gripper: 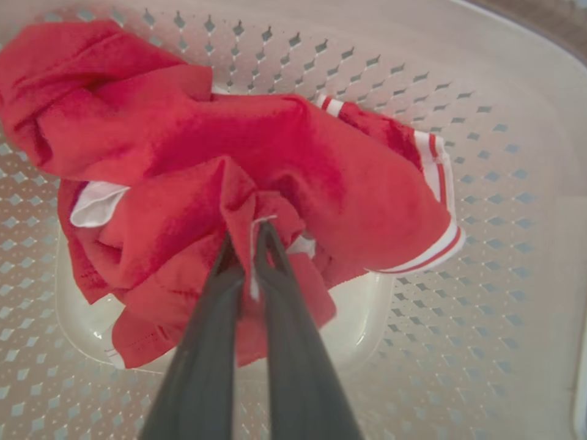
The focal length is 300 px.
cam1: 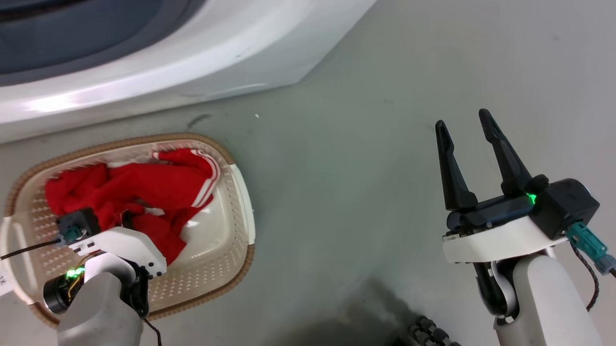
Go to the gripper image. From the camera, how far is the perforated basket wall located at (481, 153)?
About 178 millimeters.
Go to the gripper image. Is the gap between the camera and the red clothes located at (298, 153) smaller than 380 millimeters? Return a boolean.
True
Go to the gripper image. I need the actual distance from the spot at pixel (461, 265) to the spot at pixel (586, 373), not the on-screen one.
Close to 78 millimeters.
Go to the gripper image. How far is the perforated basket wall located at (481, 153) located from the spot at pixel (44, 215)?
Around 265 millimeters, point to point.
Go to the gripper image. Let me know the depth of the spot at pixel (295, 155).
Its depth is about 157 millimeters.
